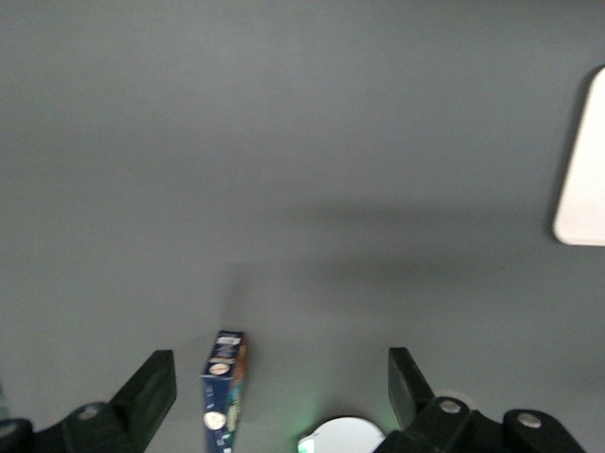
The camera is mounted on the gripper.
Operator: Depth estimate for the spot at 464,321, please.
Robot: about 24.3 in
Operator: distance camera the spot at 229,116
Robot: about 20.0 in
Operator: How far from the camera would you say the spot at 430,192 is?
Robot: about 21.3 in
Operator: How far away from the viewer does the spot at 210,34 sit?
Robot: about 18.7 in
